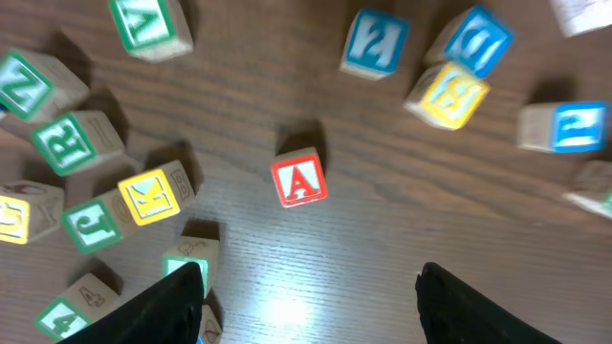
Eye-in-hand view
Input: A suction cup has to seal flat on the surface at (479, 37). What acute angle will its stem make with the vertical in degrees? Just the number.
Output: 1
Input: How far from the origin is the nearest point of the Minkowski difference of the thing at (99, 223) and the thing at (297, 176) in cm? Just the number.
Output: 10
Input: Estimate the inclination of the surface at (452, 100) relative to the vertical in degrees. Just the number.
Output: 87
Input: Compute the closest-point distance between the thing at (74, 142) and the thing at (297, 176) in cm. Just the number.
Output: 10
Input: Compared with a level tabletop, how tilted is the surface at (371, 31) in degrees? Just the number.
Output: 2
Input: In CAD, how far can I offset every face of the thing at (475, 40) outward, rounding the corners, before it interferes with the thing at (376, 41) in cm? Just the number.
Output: 2
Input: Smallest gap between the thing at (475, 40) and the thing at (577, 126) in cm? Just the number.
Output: 5
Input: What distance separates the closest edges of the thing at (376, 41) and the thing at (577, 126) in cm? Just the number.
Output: 10
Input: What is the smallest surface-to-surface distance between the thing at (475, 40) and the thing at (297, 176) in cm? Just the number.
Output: 9
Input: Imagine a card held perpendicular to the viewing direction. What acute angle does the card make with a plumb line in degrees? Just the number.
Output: 78
